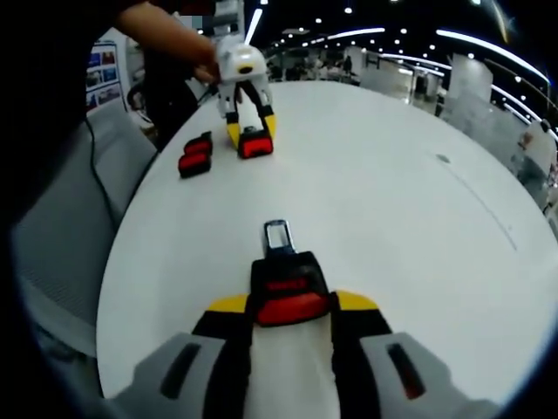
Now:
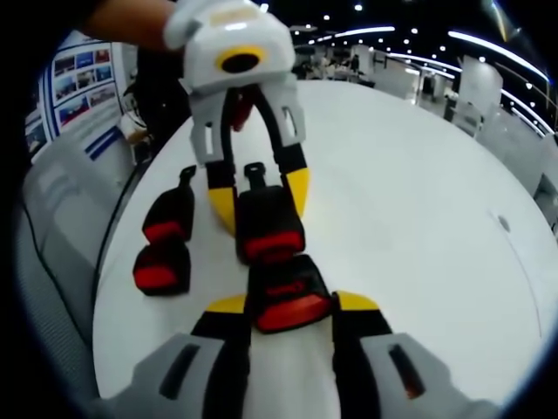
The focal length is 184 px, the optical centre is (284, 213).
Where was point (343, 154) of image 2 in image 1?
[307, 121]
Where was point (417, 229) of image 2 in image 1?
[346, 147]
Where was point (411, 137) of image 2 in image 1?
[368, 114]
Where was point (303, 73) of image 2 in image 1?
[298, 75]
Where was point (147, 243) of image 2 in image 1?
[181, 164]
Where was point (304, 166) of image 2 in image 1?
[273, 113]
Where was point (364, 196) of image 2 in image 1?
[314, 136]
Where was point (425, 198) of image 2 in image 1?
[360, 138]
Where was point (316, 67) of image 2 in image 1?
[310, 69]
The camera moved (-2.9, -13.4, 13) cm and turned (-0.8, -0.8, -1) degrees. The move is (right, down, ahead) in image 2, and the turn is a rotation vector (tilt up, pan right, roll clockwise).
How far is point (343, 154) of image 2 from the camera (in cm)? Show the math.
In image 1: (307, 121)
Lens distortion: too large to triangulate
Estimated depth ~ 27.1 cm
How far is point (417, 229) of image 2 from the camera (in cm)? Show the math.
In image 1: (346, 147)
Lens distortion: too large to triangulate
Estimated depth ~ 16.1 cm
